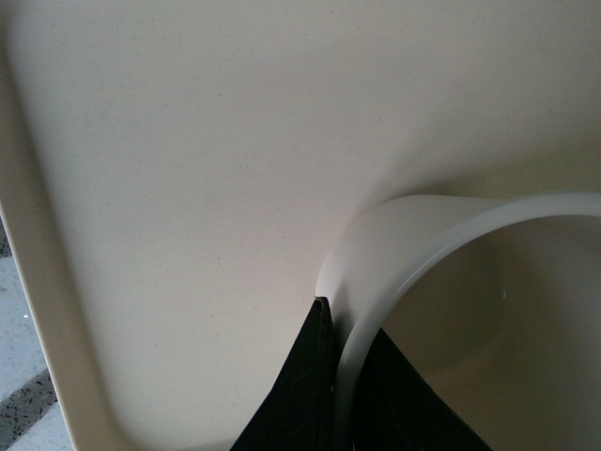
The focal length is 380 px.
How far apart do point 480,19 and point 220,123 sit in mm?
114

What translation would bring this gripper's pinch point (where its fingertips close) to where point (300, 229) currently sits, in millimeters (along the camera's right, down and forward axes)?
(-9, -22, 55)

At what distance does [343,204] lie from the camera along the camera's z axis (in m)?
0.16

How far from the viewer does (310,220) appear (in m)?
0.16

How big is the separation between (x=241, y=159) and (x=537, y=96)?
0.13 m

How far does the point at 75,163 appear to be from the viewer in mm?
153

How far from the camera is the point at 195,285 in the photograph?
159mm

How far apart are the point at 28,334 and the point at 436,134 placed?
19.4cm

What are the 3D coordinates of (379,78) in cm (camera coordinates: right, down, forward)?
(3.3, -6.2, 15.2)

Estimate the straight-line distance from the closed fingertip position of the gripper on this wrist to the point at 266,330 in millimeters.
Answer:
67

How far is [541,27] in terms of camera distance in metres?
0.15

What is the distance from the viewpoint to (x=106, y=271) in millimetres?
157

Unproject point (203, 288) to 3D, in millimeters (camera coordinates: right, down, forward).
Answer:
(-41, 25, 159)

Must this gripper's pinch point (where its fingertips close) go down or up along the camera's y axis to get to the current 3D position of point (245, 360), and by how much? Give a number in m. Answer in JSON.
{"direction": "down", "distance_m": 0.035}

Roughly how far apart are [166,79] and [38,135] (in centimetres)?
5.8

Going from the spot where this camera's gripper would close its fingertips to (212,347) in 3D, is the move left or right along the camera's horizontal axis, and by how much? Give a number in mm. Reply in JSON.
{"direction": "left", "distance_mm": 46}

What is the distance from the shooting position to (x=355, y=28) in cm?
15.0

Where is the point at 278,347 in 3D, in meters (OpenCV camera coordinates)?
(-0.009, 0.050, 0.162)

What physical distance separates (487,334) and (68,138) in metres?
0.19

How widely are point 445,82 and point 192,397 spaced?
0.17 metres

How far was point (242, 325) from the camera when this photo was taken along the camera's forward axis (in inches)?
6.33

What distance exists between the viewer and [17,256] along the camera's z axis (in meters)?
0.15
